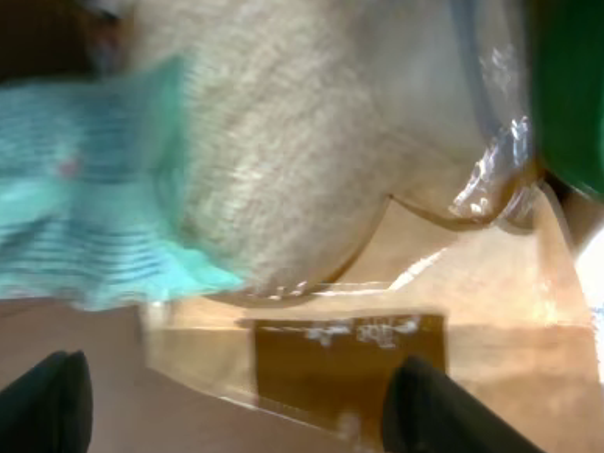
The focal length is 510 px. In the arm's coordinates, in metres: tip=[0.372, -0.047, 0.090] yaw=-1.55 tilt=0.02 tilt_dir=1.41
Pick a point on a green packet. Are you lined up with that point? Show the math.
Green packet: at (24, 182)
Where the gripper would land: (235, 184)
Gap right in the image: about -0.061 m
Gap up in the image: about 0.013 m
Image right, in the arm's axes = (cos(yaw), sin(yaw)) = (cos(-1.55), sin(-1.55)) = (0.021, -1.000)
Image up, in the arm's axes = (-sin(yaw), cos(yaw)) = (1.000, 0.021)
Move = gap right * image right + gap up * image up = -0.061 * (0.021, -1.000) + 0.013 * (1.000, 0.021) = (0.012, 0.061) m
New position = tip + move = (0.372, -0.047) + (0.012, 0.061) = (0.384, 0.014) m
Distance to move = sqrt(0.012^2 + 0.061^2) = 0.062 m
Lined up (within 0.02 m)? 0.062 >= 0.02, so no
